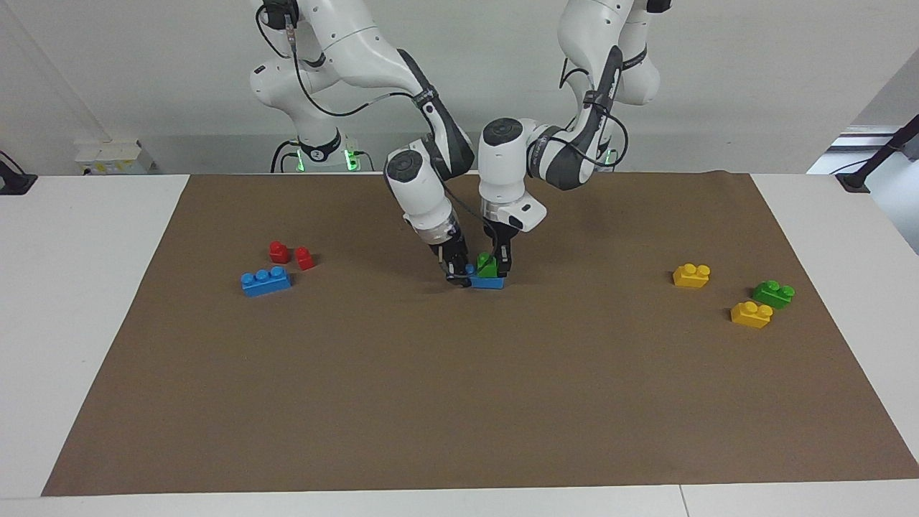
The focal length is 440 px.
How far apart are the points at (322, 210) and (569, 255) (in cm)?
64.4
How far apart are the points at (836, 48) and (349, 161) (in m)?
1.869
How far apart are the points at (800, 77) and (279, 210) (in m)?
2.029
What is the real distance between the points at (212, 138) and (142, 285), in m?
1.092
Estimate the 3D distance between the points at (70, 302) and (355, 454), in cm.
74.4
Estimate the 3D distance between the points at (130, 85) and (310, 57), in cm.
110.1
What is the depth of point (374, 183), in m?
1.215
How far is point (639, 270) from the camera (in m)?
1.057
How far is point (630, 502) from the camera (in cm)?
77.2
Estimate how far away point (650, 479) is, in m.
0.790
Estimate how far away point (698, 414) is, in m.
0.864
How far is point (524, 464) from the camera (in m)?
0.806
